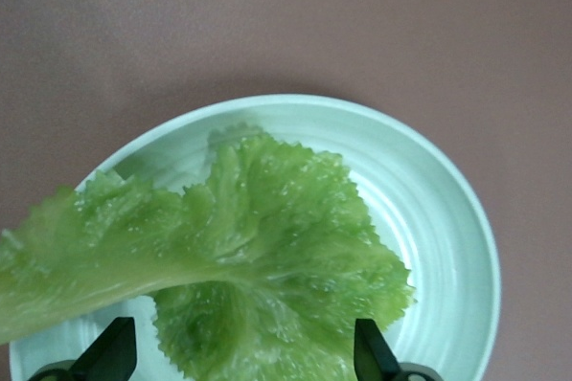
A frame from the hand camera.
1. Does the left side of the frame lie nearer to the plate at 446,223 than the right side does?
no
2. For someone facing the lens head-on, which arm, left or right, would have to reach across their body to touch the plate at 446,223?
right
